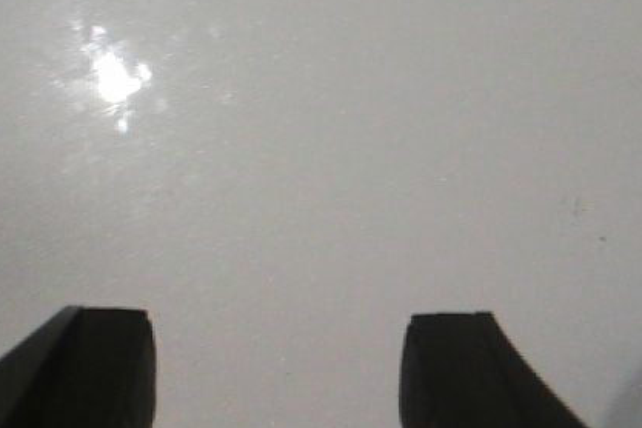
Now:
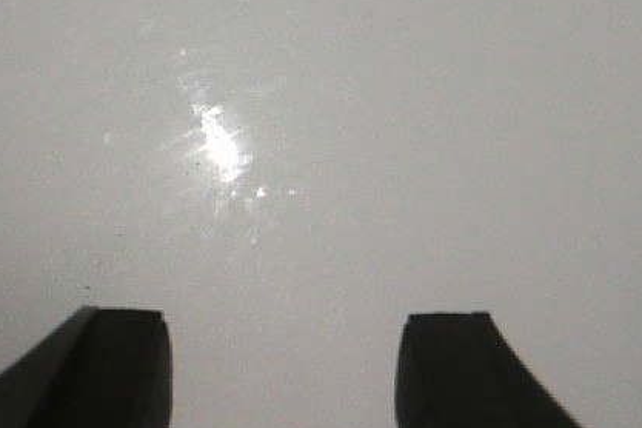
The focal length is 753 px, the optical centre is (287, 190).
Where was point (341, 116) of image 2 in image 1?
hidden
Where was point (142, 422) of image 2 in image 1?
on the gripper
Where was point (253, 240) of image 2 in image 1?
out of view
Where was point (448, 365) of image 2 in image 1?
on the gripper
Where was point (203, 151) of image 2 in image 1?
out of view
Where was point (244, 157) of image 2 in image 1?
hidden
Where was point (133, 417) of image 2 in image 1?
on the gripper
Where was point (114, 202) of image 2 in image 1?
out of view
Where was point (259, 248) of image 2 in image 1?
out of view
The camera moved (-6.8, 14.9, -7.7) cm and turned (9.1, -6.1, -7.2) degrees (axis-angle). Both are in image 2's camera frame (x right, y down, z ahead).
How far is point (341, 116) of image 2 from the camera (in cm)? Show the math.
Match in image 1: hidden, so can't triangulate
Depth ≈ 39.2 cm
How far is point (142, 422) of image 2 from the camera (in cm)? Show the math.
Match in image 1: it moves with the camera, so can't triangulate
Depth ≈ 9.4 cm
